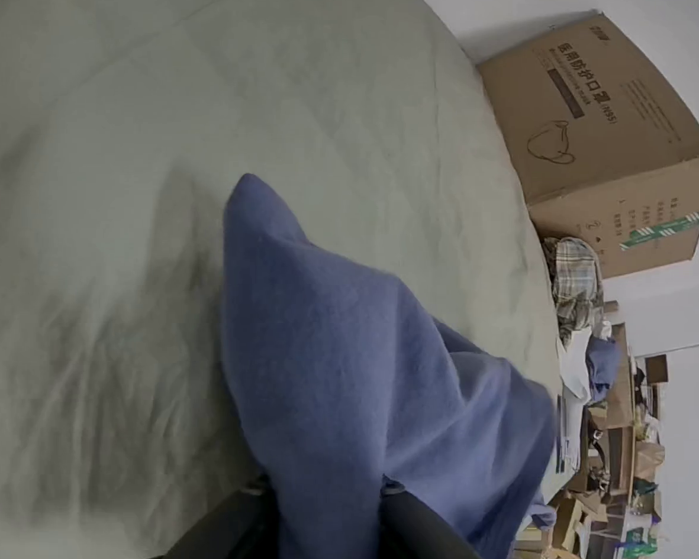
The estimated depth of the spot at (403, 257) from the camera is 21.1 centimetres.
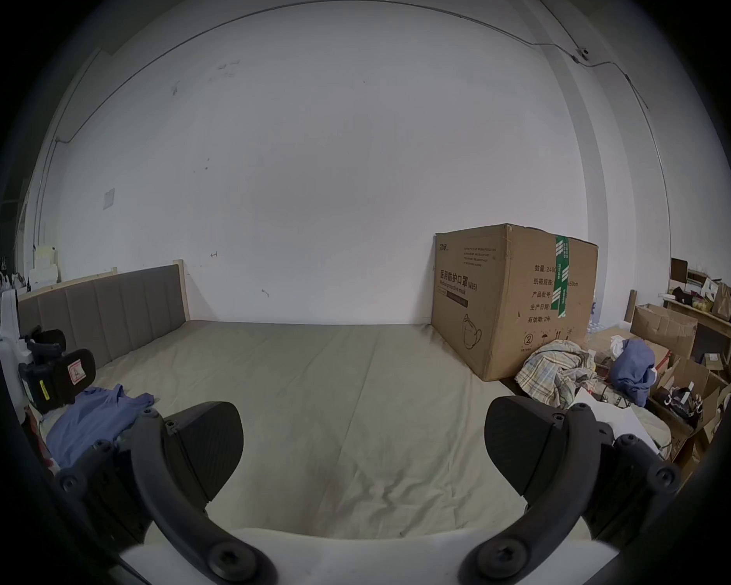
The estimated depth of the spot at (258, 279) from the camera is 113.4 centimetres.
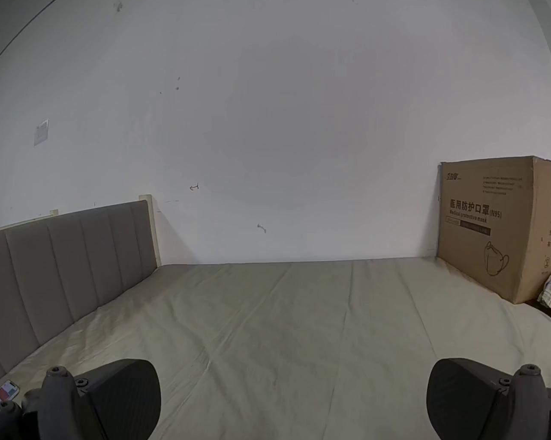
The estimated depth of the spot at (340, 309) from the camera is 66.3 centimetres.
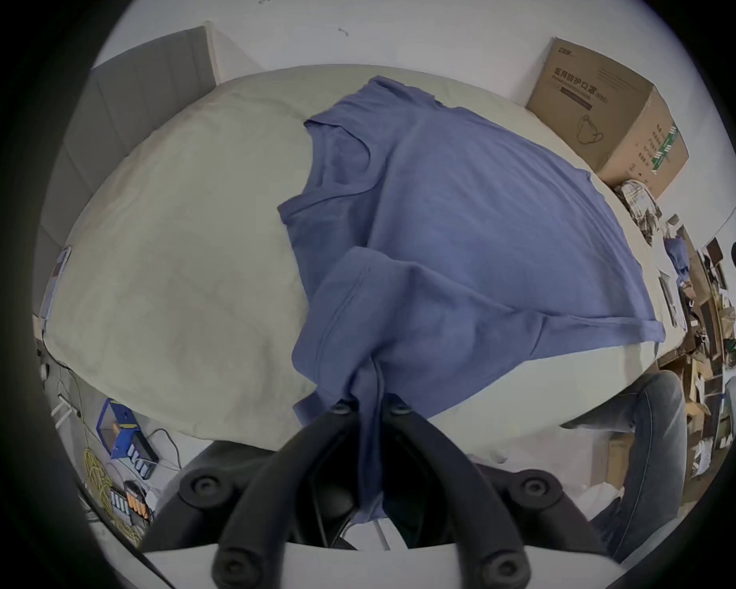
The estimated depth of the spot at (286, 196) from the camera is 19.3 centimetres.
